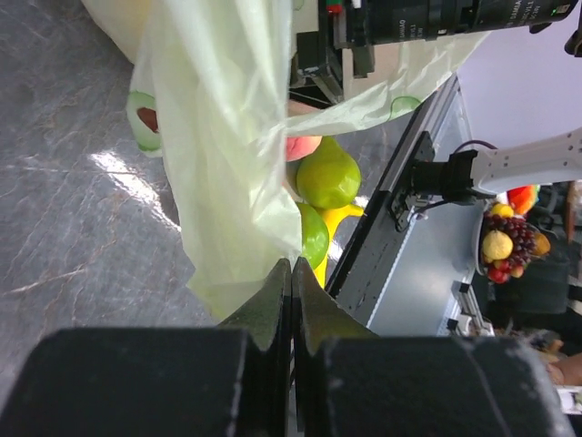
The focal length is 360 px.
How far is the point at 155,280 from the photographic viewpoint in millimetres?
326

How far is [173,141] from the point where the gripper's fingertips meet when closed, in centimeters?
7.0

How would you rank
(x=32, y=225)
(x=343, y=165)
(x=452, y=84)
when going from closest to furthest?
1. (x=32, y=225)
2. (x=343, y=165)
3. (x=452, y=84)

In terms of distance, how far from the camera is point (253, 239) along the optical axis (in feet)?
0.458

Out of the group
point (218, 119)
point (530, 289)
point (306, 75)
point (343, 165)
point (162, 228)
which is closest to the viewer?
point (218, 119)

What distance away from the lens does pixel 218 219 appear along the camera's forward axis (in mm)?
145

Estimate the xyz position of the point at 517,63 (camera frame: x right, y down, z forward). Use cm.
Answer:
(45.7, -32.3, 72.8)

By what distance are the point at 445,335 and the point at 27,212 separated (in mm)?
956

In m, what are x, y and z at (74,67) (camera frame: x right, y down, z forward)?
(-0.163, -0.112, 0.259)

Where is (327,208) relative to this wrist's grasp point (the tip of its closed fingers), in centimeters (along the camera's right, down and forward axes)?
(4.0, -3.2, 28.7)

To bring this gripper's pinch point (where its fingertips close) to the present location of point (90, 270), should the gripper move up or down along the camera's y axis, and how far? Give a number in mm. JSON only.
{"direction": "down", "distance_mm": 22}

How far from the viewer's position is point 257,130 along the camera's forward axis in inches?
5.55

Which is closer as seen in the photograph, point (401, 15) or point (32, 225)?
point (401, 15)

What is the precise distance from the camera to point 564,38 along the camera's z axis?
65.2 centimetres

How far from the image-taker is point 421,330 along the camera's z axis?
81.7 centimetres

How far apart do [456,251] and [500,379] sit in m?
0.999

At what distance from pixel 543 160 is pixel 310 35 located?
422 mm

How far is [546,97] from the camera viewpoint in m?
0.751

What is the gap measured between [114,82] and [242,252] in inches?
8.71

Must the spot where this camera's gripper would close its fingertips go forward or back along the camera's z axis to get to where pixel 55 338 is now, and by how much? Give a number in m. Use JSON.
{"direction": "back", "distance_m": 0.116}

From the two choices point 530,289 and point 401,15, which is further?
point 530,289

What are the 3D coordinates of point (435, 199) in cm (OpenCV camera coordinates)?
(27.5, -3.9, 70.4)

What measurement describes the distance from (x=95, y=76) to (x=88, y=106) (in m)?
0.025

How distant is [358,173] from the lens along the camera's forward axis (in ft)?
1.357

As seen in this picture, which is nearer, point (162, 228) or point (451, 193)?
point (162, 228)

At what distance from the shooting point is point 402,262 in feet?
2.302

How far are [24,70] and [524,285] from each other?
11.073 ft
